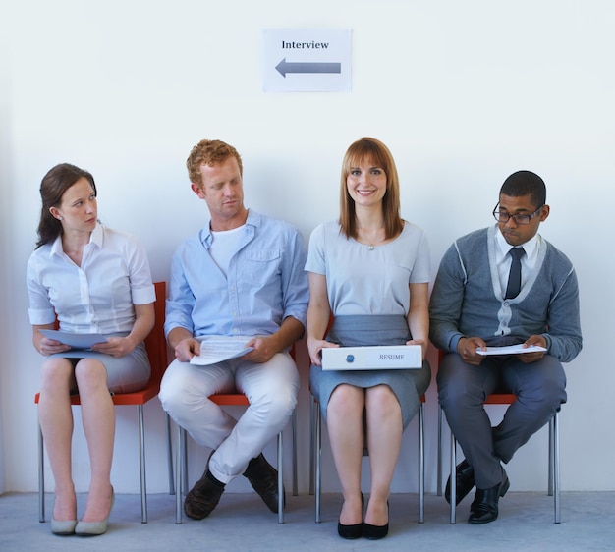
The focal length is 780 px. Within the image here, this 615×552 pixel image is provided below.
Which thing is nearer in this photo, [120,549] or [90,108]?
[120,549]

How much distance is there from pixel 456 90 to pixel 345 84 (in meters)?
0.48

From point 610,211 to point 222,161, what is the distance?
1.69m

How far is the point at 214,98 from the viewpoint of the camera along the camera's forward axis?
11.2ft

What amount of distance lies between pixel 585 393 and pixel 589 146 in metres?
1.08

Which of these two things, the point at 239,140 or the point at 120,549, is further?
the point at 239,140

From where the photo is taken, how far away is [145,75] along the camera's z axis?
342 centimetres

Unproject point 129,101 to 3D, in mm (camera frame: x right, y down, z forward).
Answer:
(-787, -769, 3430)

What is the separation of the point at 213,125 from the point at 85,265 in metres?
0.83

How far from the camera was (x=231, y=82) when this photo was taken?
340cm

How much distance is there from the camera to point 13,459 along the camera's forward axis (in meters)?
3.54

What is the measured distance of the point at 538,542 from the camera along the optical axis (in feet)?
9.16

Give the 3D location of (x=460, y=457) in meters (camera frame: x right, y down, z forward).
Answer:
(0.69, 0.82, 3.52)

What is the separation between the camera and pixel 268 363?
3.07 meters

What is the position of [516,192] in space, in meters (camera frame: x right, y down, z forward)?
(0.80, -0.32, 2.99)

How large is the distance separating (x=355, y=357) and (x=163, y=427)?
1.18 meters

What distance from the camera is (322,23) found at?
3367mm

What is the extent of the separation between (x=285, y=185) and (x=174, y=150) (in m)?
0.52

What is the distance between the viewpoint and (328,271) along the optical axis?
311 centimetres

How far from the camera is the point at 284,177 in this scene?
3439mm
